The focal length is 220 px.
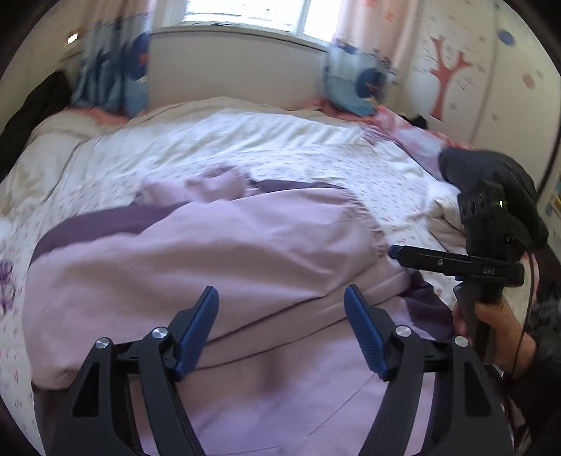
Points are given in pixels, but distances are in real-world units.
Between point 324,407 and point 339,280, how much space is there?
4.74 inches

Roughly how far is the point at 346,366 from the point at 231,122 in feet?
2.250

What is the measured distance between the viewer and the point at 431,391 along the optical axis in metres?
0.136

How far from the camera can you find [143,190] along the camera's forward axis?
0.288m

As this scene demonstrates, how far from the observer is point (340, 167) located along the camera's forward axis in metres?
0.590

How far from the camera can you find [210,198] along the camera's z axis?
317 millimetres

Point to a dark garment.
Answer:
(499, 165)

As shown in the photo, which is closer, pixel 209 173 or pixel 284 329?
pixel 284 329

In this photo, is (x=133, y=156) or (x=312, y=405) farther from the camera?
(x=133, y=156)

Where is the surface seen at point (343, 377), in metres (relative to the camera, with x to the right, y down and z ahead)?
(0.055, 0.126, 0.159)

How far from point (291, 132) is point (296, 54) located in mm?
556

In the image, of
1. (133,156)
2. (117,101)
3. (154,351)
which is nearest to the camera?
(154,351)

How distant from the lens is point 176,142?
505 mm

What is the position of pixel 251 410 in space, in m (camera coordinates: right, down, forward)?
(-0.023, 0.139, 0.132)

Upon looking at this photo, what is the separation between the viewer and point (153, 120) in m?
0.593

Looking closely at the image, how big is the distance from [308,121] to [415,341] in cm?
83.5

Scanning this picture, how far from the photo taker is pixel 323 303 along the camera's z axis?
0.637ft

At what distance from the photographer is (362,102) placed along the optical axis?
982 millimetres
